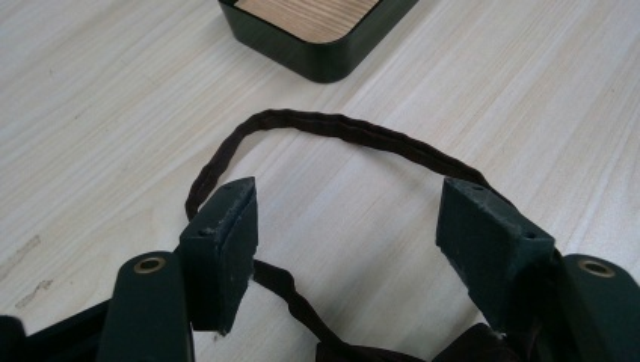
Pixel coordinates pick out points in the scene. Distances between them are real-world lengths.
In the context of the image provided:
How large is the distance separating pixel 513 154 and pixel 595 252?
0.182 ft

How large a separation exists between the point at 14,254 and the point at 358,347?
0.181 meters

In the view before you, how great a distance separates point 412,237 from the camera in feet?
0.504

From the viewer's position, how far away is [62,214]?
176 mm

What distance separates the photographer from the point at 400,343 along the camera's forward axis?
0.446ft

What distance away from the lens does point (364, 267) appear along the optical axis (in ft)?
0.492

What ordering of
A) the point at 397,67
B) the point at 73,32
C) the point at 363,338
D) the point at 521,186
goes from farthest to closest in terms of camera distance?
the point at 73,32 > the point at 397,67 > the point at 521,186 > the point at 363,338

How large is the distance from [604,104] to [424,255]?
13.0 centimetres

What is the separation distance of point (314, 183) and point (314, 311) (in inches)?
2.45

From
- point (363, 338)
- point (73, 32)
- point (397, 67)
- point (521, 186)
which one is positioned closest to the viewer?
point (363, 338)

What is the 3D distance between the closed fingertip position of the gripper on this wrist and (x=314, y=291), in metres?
0.056

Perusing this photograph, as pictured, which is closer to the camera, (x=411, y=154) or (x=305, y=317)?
(x=305, y=317)

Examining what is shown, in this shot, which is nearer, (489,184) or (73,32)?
(489,184)

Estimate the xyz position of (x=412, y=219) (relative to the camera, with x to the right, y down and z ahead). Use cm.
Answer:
(4.4, 1.8, 15.7)

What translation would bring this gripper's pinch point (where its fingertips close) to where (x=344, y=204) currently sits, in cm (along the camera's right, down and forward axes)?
(0.3, 0.4, 5.0)

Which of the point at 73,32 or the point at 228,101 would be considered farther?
the point at 73,32

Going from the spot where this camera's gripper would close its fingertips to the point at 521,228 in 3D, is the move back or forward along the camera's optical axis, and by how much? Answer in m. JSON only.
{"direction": "back", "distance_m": 0.042}

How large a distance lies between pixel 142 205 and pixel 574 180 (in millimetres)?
219

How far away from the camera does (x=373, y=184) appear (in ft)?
0.546

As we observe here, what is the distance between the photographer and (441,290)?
143mm

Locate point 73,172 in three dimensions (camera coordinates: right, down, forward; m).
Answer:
(-0.142, -0.005, 0.187)

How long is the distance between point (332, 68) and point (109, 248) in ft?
0.499

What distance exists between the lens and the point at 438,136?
0.175m

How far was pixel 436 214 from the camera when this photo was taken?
6.15 inches

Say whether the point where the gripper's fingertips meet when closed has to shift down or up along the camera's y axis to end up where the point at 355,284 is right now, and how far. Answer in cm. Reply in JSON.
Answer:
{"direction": "down", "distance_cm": 3.9}

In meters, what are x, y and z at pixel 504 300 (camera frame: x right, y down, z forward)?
(0.041, 0.027, 0.073)

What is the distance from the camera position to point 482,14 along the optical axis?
8.29 inches
